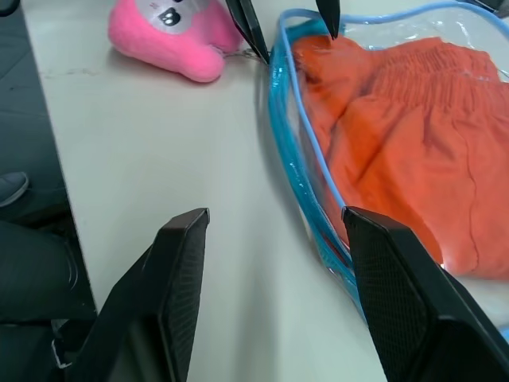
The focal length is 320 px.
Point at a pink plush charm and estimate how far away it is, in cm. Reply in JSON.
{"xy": [180, 36], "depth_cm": 21.5}
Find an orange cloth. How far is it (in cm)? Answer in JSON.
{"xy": [409, 117], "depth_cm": 21.0}
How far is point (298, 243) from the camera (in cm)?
17.5
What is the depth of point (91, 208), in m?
0.177
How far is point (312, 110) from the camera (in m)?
0.215
